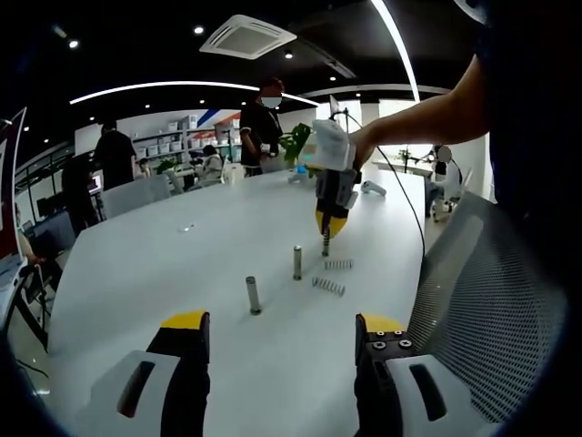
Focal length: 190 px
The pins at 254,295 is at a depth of 9.1 inches.
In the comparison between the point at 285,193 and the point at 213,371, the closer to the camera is the point at 213,371.
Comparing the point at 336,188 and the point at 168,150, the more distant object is the point at 168,150.
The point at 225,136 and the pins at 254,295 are 180.1 inches apart.
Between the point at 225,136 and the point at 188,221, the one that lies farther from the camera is the point at 225,136.
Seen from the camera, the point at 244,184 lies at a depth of 45.9 inches.
